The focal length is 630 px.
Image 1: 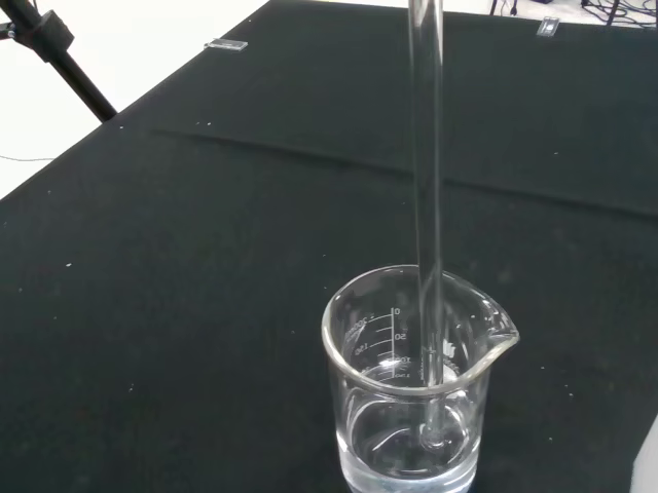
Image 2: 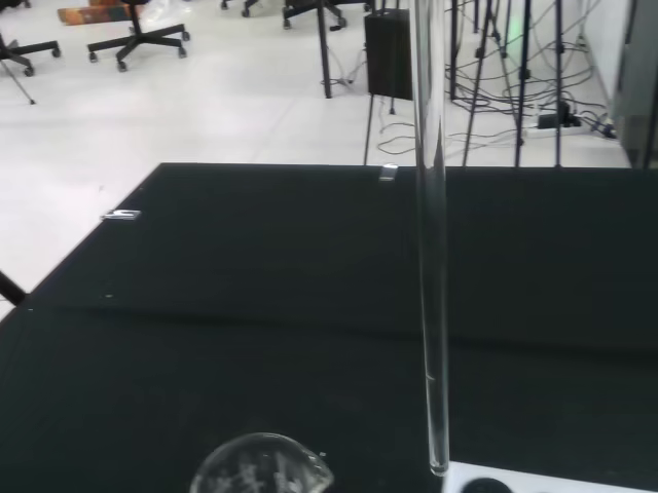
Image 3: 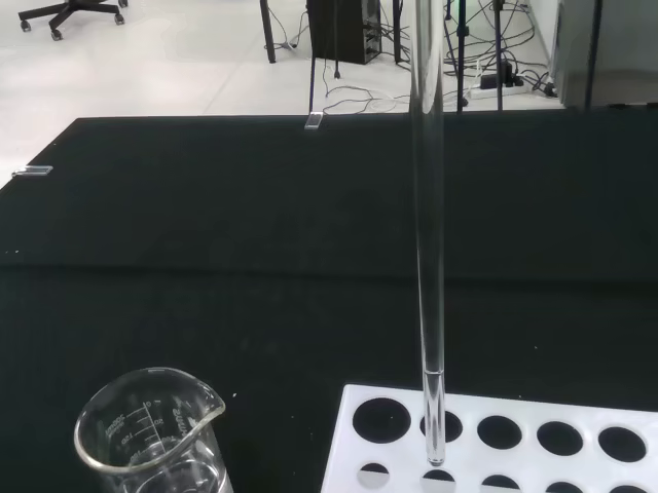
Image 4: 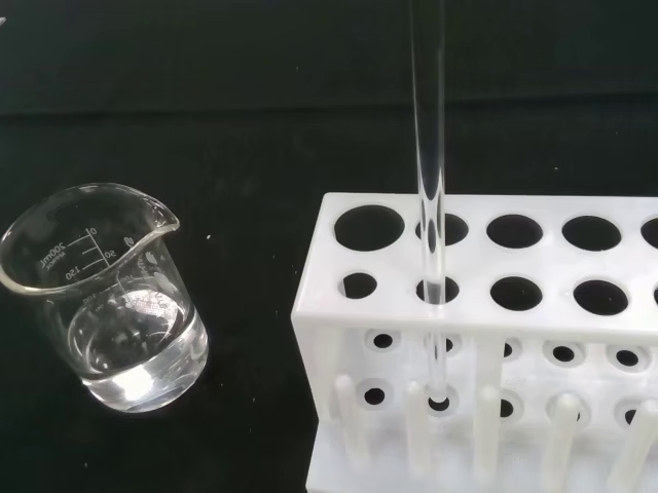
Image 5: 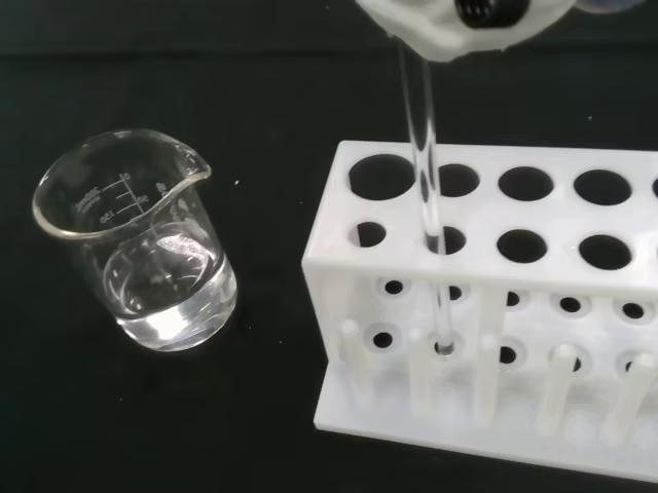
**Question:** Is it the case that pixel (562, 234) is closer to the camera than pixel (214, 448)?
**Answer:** Yes.

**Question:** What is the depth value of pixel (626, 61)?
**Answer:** Looks like 16.9 inches.

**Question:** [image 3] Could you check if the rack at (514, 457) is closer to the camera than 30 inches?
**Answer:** Yes.

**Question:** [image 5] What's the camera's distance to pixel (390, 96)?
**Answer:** Its depth is about 17.4 inches.

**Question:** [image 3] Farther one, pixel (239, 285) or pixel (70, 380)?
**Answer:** Pixel (239, 285) lies farther out.

